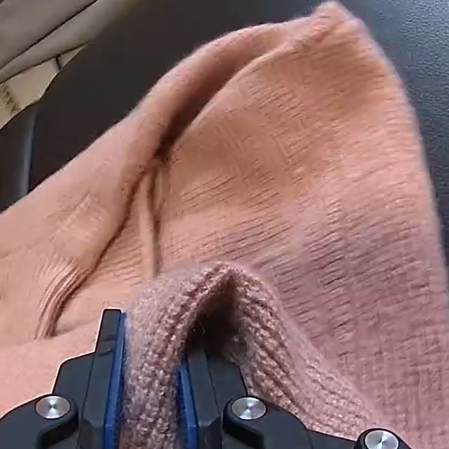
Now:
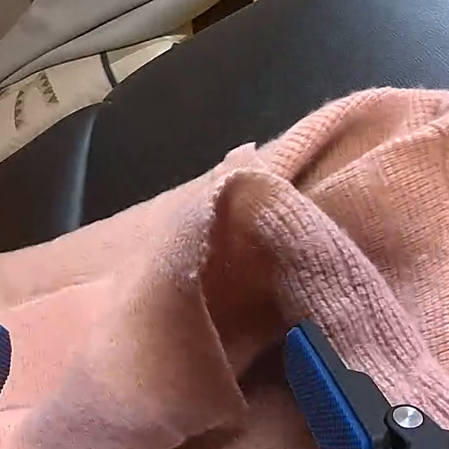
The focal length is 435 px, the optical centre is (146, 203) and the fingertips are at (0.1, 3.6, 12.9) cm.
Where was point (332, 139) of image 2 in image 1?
[211, 78]
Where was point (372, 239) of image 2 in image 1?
[250, 160]
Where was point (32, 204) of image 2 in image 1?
out of view
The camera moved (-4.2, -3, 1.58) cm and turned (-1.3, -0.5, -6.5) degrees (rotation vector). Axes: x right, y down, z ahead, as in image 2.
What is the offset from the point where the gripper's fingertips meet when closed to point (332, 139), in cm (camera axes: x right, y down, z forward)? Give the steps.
Same point in image 1: (211, 78)
Lens distortion: too large to triangulate
Depth by eye ~ 16.1 cm
Right of the camera ~ 7.5 cm
Down from the camera ~ -2.6 cm
Offset = (right, down, depth) - fingertips = (7.5, -2.6, 16.1) - (0.1, 3.6, 12.9) = (7.4, -6.2, 3.2) cm
Is that point where the fingertips would close? no
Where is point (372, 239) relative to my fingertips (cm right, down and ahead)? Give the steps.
Same point in image 1: (250, 160)
Lens distortion: too large to triangulate
Depth by eye ~ 14.4 cm
Right of the camera ~ 8.4 cm
Down from the camera ~ 1.3 cm
Offset = (right, down, depth) - fingertips = (8.4, 1.3, 14.4) - (0.1, 3.6, 12.9) = (8.3, -2.3, 1.5) cm
Is that point where the fingertips would close? no
